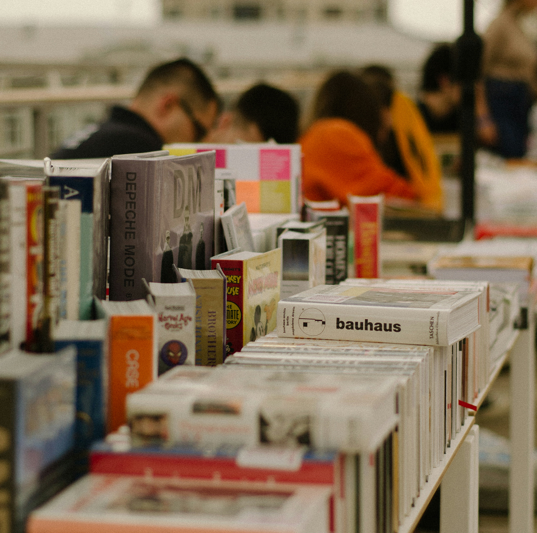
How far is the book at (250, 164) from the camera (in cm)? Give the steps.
Endpoints: (162, 148), (300, 148)
Actual size ≈ 17.7 cm
Size in pixels = 300 - 162 = 138 px
Focal length ≈ 3400 px
Depth = focal length × actual size / size in pixels = 3400 × 17.7 / 138 = 436.1 cm
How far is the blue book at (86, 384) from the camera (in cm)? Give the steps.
Endpoints: (80, 320), (80, 448)
Actual size ≈ 13.8 cm
Size in pixels = 448 - 320 = 128 px
Depth = focal length × actual size / size in pixels = 3400 × 13.8 / 128 = 366.6 cm
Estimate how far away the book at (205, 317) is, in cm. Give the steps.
Endpoints: (199, 270), (220, 363)
Actual size ≈ 10.8 cm
Size in pixels = √((220 - 199)² + (363 - 270)²) = 95 px
Depth = focal length × actual size / size in pixels = 3400 × 10.8 / 95 = 386.5 cm
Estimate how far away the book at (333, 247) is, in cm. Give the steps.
Endpoints: (327, 200), (327, 284)
Actual size ≈ 10.5 cm
Size in pixels = 284 - 200 = 84 px
Depth = focal length × actual size / size in pixels = 3400 × 10.5 / 84 = 425.0 cm
